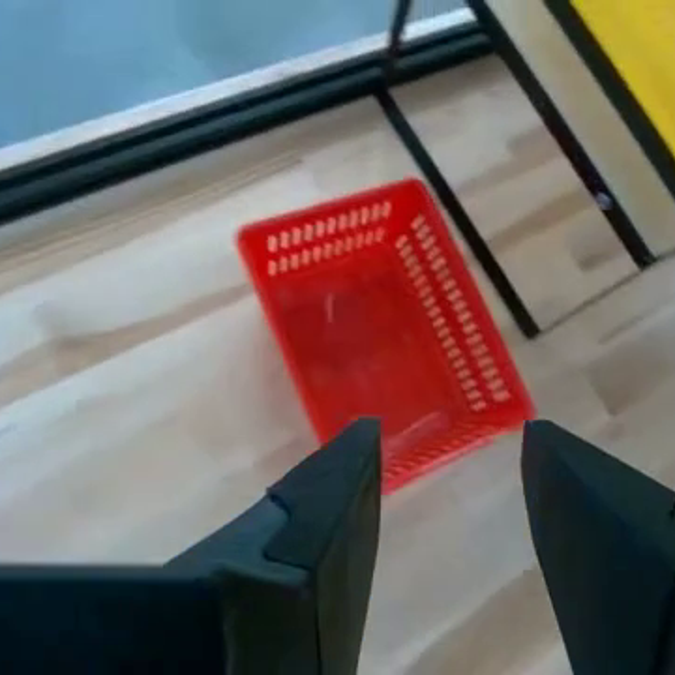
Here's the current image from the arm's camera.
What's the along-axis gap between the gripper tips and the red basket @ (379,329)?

roughly 26.1 cm

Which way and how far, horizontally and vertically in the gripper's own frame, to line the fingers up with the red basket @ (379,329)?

left by 2.9 cm / down by 6.5 cm

